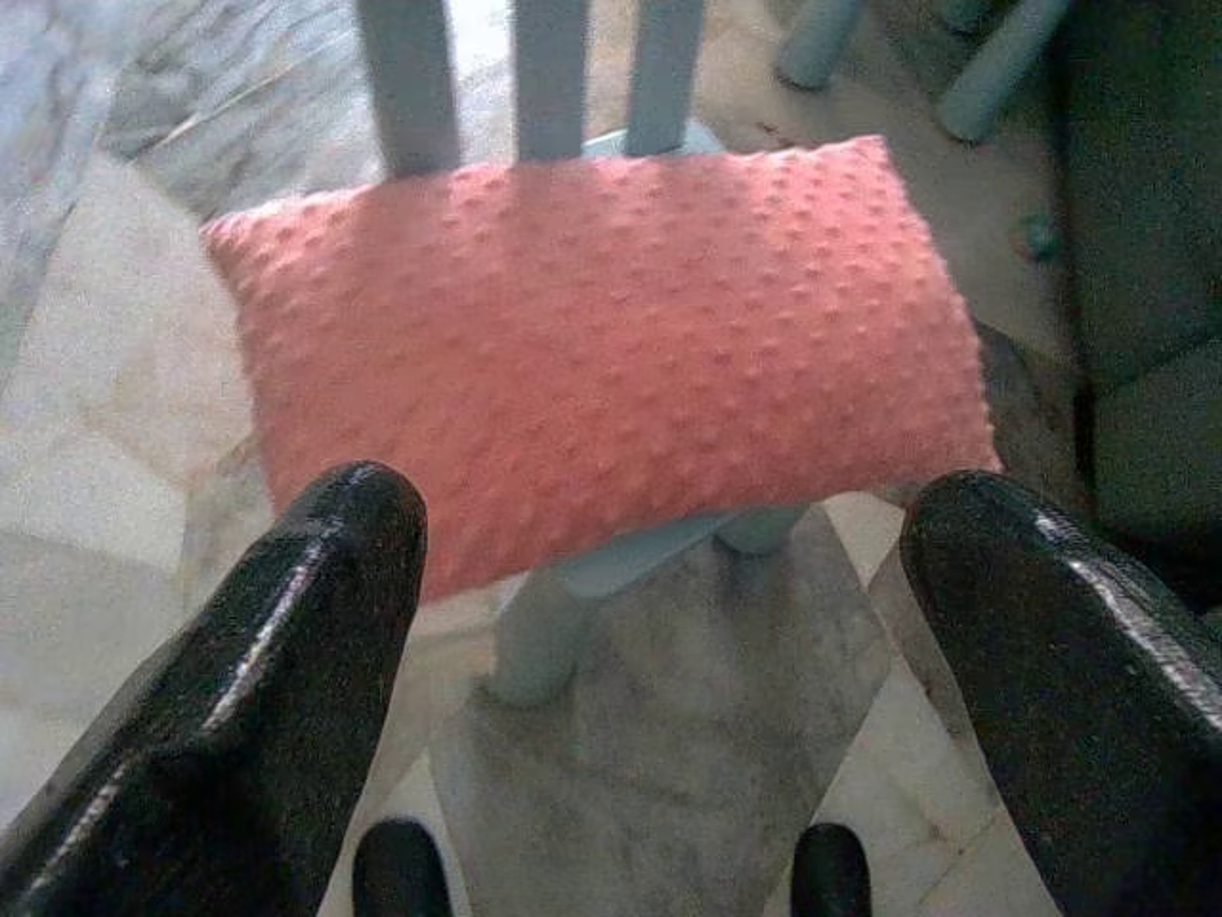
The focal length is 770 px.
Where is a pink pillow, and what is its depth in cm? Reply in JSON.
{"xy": [592, 348], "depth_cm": 37.8}
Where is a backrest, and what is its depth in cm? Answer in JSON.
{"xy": [405, 33], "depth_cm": 38.7}
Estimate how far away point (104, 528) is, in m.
0.666
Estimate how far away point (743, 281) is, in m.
0.411
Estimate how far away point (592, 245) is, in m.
0.404
